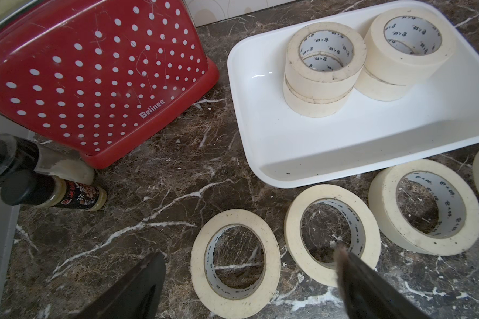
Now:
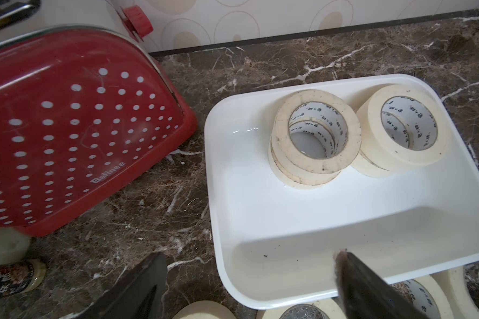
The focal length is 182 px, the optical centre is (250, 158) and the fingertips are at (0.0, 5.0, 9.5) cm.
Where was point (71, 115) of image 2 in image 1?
[132, 37]
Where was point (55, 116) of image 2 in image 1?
[122, 34]
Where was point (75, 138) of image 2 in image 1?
[133, 60]
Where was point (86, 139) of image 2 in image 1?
[139, 64]
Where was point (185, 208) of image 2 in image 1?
[214, 143]
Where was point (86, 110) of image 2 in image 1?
[141, 34]
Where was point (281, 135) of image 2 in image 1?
[293, 59]
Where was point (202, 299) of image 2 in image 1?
[235, 208]
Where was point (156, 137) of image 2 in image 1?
[188, 78]
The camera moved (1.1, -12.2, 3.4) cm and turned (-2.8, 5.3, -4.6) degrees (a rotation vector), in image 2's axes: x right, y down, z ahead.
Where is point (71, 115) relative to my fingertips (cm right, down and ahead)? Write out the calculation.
Match in image 1: (132, 37)
Lens distortion: small
Corrected for the turn = (132, 37) rotated by (2.8, -5.3, 4.6) degrees = (113, 4)
Parallax in y = 4 - 115 = -111 px
Pixels from centre = 4 - 158 = -154 px
Depth = (focal length * move down - pixels from centre * move ahead) / parallax = (182 * (-12.2) - (-154) * 3.4) / (-111) = (-2220.4 - (-523.6)) / (-111) = -1696.8 / (-111) = 15.3 cm
Right of the camera ~ -15.1 cm
Down from the camera ~ -3.4 cm
From the fingertips = (right, down, depth) - fingertips = (-15.1, -3.4, 15.3) - (0.0, 5.0, 9.5) = (-15.1, -8.4, 5.8) cm
Between the fingers? no
